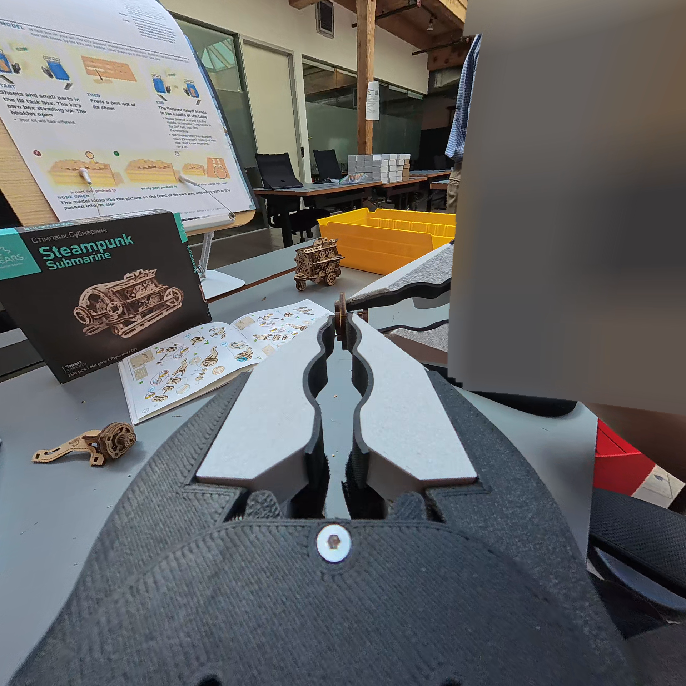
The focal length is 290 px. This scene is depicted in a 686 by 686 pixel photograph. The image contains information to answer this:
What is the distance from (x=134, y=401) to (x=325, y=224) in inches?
21.25

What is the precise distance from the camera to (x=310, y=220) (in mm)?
2925

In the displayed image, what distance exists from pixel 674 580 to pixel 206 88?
35.08 inches

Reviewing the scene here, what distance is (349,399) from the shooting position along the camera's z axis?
0.316m

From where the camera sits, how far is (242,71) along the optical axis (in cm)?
397.3

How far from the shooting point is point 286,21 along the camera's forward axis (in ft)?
13.691

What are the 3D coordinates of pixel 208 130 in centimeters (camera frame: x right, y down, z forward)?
(-23.6, -37.2, 50.4)

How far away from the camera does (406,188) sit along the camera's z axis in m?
3.600

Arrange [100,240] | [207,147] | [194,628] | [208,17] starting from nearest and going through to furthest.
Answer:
1. [194,628]
2. [100,240]
3. [207,147]
4. [208,17]

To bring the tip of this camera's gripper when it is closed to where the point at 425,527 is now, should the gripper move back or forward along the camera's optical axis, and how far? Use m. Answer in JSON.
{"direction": "back", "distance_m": 0.101}

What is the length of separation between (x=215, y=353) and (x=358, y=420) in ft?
1.117

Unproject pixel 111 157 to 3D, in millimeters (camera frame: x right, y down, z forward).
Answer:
(-332, -267, 413)

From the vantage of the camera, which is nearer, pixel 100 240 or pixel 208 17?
pixel 100 240

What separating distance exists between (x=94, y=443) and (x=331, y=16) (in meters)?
7.036

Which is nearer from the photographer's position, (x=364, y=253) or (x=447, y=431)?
(x=447, y=431)

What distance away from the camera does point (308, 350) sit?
0.349ft

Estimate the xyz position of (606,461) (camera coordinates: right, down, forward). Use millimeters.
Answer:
(768, 346, 840)

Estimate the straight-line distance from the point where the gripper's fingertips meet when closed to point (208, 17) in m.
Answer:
5.314

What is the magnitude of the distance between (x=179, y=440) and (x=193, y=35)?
5.316 metres

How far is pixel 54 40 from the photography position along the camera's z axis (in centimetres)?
36.9

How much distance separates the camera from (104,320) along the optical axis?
360mm

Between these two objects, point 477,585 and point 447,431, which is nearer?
point 477,585

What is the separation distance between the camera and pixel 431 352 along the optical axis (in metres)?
0.144

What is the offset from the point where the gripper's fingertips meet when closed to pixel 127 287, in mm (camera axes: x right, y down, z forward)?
(-273, -56, 213)

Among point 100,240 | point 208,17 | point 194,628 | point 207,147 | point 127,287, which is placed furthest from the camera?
point 208,17

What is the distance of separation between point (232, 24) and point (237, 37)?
122 millimetres

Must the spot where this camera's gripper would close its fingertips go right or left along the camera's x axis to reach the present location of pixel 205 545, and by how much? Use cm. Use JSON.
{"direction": "left", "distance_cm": 2.3}
